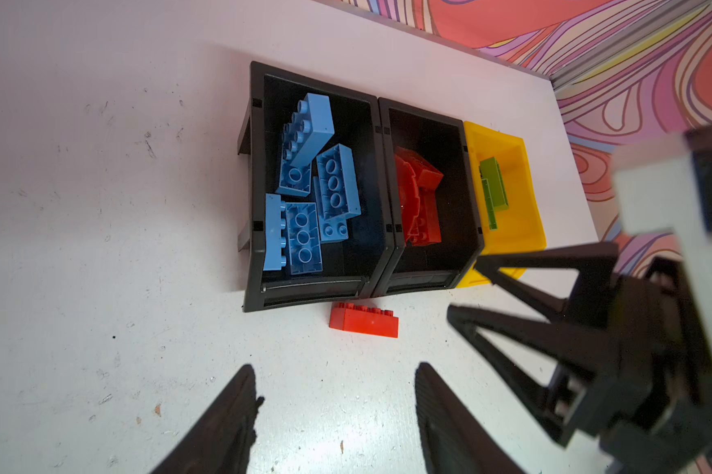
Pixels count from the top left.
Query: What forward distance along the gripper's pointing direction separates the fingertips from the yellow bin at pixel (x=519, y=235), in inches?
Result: 10.5 in
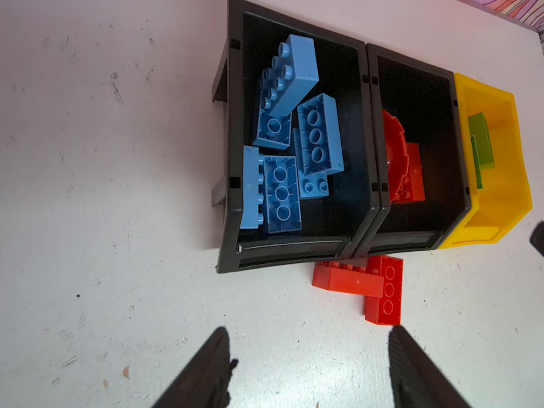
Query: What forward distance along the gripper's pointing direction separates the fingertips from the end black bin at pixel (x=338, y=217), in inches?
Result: 6.1 in
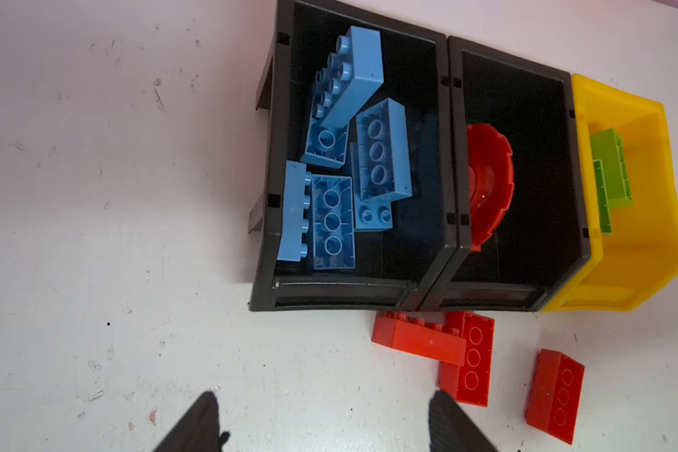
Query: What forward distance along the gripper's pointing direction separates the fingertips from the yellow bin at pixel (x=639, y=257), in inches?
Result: 8.3 in
